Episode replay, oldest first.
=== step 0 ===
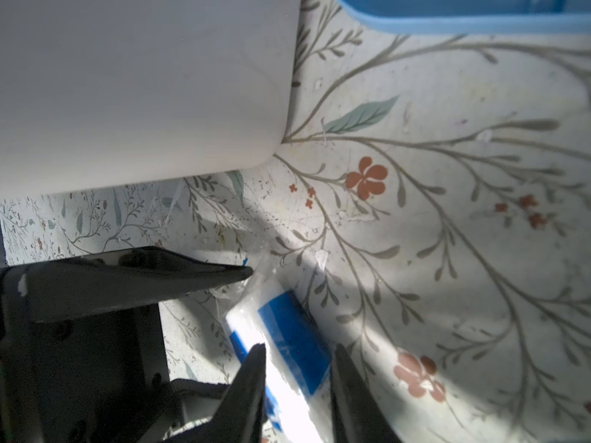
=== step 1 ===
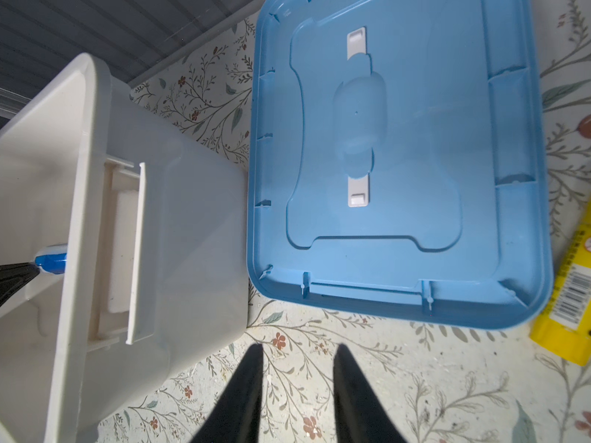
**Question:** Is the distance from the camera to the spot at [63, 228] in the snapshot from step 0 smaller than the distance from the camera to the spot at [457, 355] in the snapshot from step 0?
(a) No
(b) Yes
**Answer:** a

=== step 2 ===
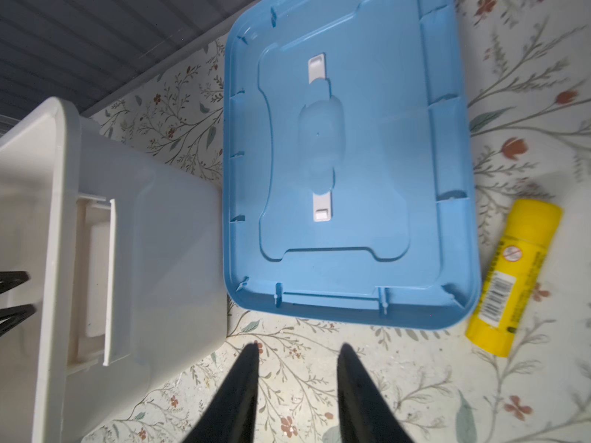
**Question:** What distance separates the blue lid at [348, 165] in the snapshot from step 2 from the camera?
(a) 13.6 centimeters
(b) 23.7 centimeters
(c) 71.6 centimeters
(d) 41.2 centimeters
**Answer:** b

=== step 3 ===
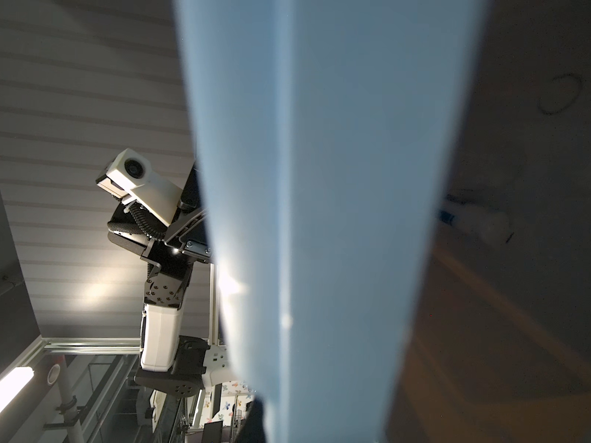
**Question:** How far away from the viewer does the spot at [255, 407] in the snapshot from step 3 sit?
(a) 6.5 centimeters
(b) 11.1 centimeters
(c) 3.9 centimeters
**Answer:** a

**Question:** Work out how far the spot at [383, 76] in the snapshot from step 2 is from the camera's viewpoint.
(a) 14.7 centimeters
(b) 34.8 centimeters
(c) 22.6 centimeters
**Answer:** c

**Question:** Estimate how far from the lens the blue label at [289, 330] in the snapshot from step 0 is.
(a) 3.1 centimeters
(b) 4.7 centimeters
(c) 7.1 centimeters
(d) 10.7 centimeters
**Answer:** d

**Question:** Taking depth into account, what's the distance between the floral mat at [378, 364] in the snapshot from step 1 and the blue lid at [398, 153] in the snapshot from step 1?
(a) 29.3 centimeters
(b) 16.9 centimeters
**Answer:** b

